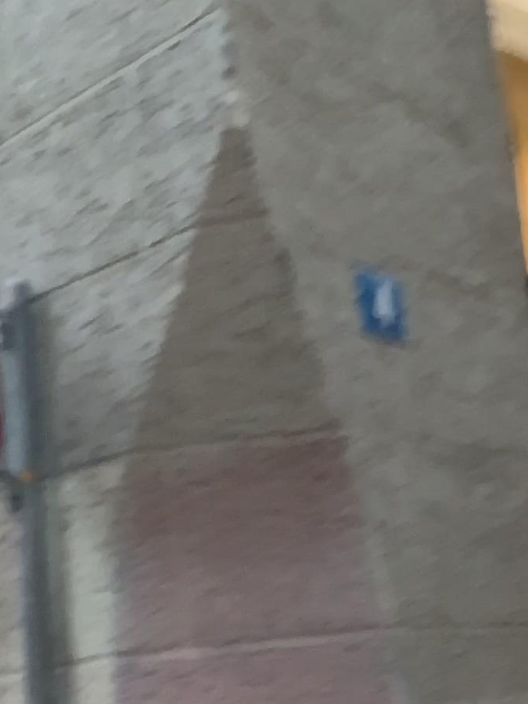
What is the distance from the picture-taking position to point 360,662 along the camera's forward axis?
265 cm

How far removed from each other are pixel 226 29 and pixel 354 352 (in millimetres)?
770

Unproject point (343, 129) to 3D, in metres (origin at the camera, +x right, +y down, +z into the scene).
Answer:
(0.19, -0.54, 3.12)

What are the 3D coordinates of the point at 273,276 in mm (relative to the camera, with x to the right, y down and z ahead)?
(20, -163, 2744)

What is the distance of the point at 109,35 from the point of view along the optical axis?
2.97 meters

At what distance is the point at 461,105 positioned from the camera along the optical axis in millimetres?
3662

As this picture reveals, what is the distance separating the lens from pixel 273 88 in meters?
2.92

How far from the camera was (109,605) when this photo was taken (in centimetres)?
274

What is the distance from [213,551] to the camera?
2.72 meters

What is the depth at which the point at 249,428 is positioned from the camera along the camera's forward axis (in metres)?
2.72

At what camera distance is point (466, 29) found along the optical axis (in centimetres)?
382

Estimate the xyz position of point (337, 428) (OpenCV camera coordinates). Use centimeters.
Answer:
(16, 17, 277)

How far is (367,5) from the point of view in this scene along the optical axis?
3380 millimetres
